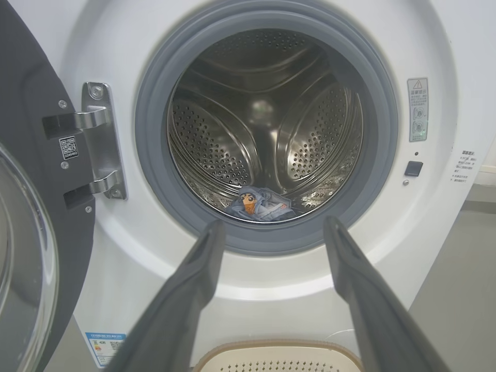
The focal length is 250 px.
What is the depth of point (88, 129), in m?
0.27
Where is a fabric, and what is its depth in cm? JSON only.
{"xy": [259, 204], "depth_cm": 46.2}
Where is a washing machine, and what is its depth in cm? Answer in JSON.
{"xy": [156, 104], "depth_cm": 28.2}
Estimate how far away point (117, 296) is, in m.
0.38
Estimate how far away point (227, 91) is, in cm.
61.0
